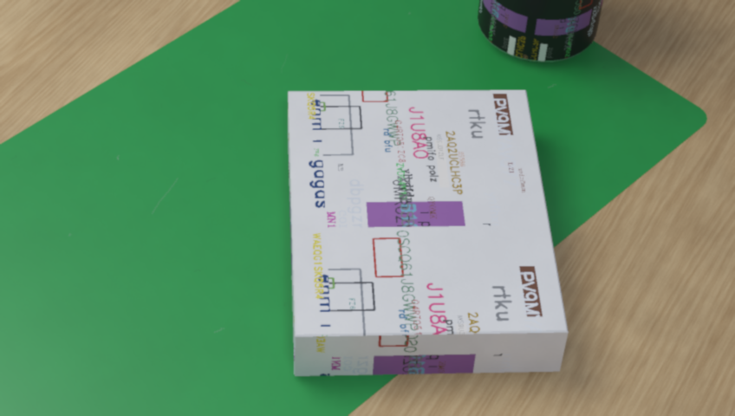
Depth to the box seen at 419,235, please. In centimeters, please. Tell me briefly.
82.2cm from the camera.
Estimate the camera's range to pixel 289,354. In centimeters, please. Tell me briefly.
About 81.0cm from the camera.
What's the depth of pixel 331,302 in this frame? In centimeters, please. Tell me briefly.
About 79.0cm from the camera.
From this vantage point, how far off is pixel 701,291? In centimeters, please. Tell me briefly.
84.9cm from the camera.
If I'm looking through this camera, how far away is pixel 689,356? In centimeters, please. Tell me briefly.
Estimated at 82.0cm.
please estimate depth for pixel 296,360
In centimeters, please. Tell me briefly.
79.0cm.
how far away is pixel 701,291 from pixel 546,225
In centimeters, please. Tell me briefly.
About 9.4cm.
